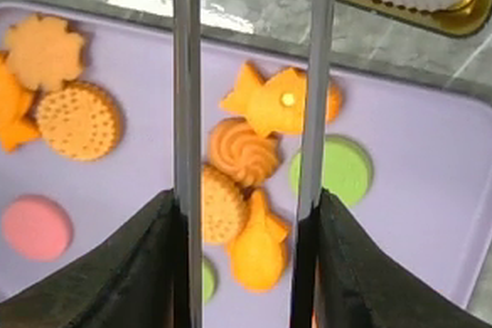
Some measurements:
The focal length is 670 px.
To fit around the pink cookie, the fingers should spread 44 millimetres.
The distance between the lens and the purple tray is 354 millimetres.
